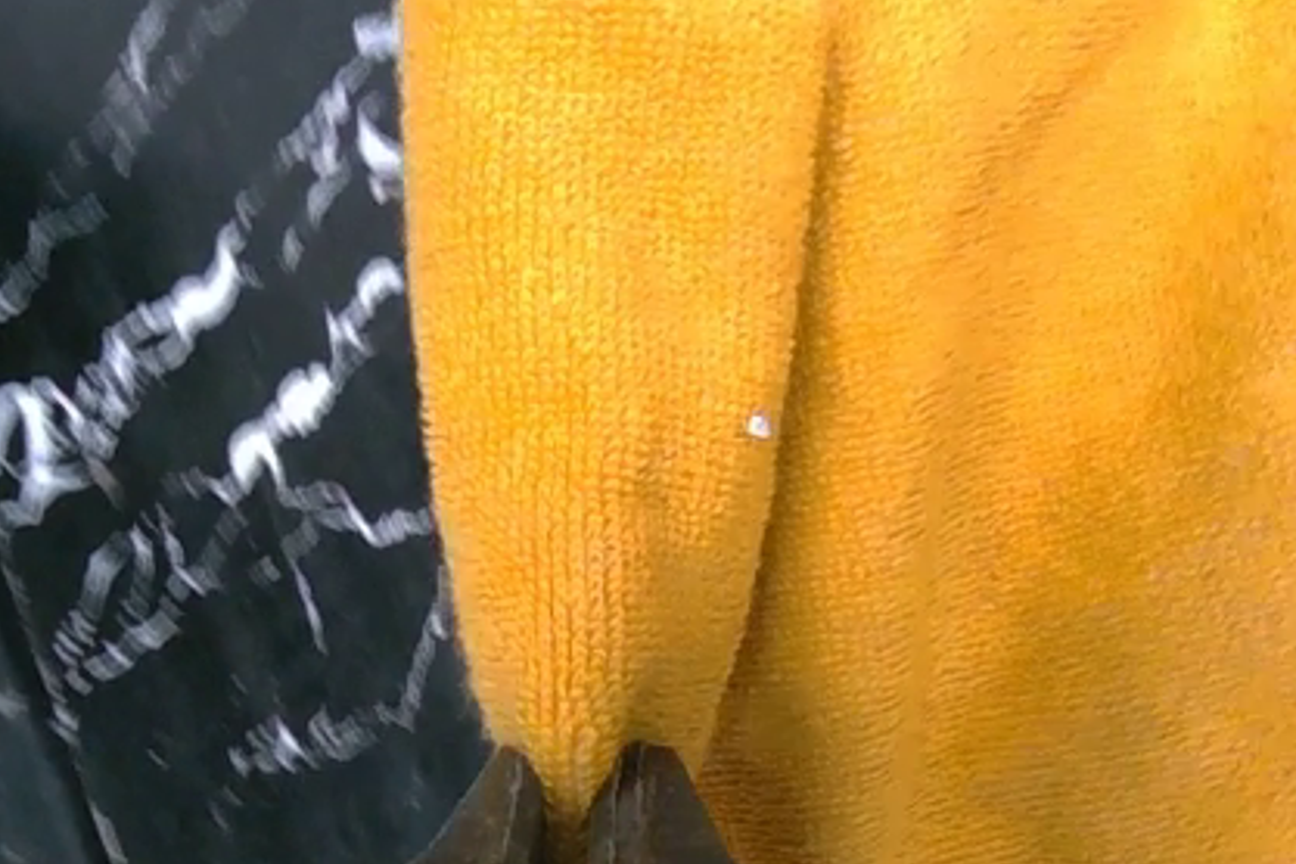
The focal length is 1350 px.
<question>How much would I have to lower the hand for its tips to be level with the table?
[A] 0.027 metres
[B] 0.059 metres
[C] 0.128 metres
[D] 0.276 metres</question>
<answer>[B]</answer>
